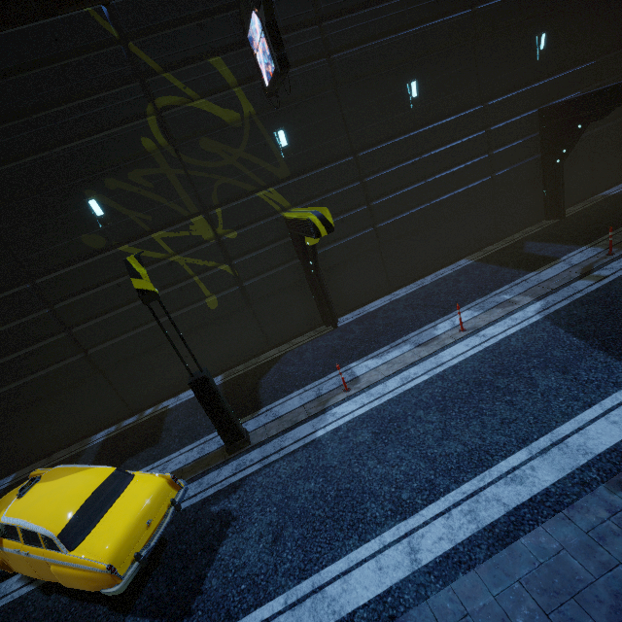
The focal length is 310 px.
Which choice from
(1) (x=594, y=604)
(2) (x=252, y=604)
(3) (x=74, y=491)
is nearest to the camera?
(1) (x=594, y=604)

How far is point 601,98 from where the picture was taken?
1134 centimetres

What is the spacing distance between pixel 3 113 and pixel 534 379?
1560 centimetres

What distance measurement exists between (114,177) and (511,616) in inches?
535

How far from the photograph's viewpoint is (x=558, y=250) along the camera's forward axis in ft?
39.9

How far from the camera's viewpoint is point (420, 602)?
4.50m

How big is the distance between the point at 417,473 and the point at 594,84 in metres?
18.9

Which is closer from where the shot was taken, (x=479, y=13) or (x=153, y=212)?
(x=153, y=212)

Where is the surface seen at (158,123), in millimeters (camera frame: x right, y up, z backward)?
(-4791, 5893, -9797)

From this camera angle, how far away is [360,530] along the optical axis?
5.64 m

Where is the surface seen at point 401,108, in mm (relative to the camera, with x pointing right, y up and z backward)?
(3497, 7798, -11969)

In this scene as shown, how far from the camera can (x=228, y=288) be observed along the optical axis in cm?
1209

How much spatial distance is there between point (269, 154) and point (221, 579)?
467 inches

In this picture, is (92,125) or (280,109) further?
(280,109)

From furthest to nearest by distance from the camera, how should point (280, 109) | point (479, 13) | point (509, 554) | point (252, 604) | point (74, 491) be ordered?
point (479, 13)
point (280, 109)
point (74, 491)
point (252, 604)
point (509, 554)

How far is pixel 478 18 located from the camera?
11.6 metres

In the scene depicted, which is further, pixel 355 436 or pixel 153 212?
pixel 153 212

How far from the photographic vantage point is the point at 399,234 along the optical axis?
13.3 metres

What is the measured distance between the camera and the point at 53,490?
6.21 meters

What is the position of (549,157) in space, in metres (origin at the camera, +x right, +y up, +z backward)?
(10.58, 6.79, -13.80)

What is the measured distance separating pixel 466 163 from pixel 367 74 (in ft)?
17.9

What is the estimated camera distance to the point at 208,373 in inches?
310

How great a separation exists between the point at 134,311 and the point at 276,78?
28.8 ft
